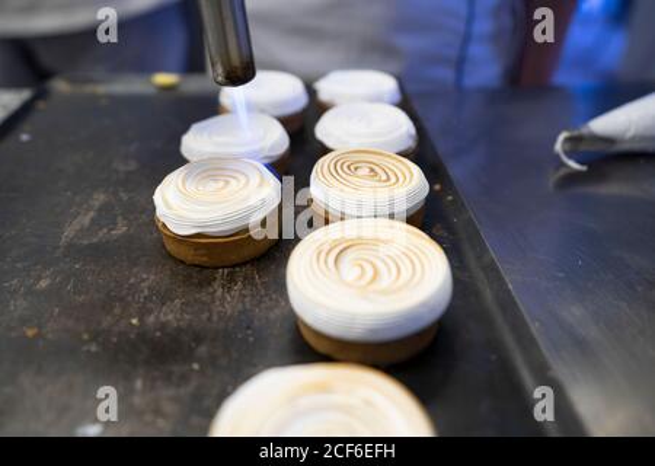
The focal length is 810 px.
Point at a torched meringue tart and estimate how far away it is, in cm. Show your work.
Pixel: (320, 404)
Edges: (221, 407), (422, 407)
Apparent size = 422 − 221 = 201 px
Actual size ≈ 9.0 cm
Distance from the camera = focal length × actual size / apparent size = 810 × 9.0 / 201 = 36.3 cm
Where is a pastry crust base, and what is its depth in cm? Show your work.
Pixel: (367, 348)
Edges: (304, 340), (425, 347)
Apparent size = √((425 − 304)² + (347 − 340)²) = 121 px
Actual size ≈ 6.0 cm
Distance from the camera = focal length × actual size / apparent size = 810 × 6.0 / 121 = 40.2 cm
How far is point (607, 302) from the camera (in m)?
0.44
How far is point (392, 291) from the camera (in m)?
0.40
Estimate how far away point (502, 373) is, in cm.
39.9
